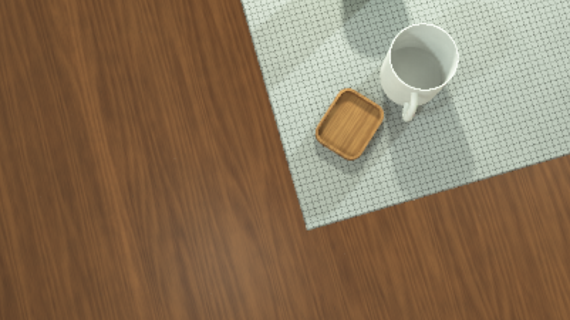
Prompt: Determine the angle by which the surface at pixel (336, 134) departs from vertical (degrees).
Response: 90 degrees

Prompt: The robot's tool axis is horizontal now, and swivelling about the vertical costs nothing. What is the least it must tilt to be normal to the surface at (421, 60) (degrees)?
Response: 89 degrees

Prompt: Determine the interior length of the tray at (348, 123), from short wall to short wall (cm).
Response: 8 cm

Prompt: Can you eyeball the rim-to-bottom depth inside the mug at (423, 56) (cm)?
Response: 9 cm

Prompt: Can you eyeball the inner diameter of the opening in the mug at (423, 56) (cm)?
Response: 8 cm

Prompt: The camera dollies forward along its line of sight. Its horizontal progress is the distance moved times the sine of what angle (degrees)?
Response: 8 degrees

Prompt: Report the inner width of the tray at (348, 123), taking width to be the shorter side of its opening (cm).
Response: 6 cm

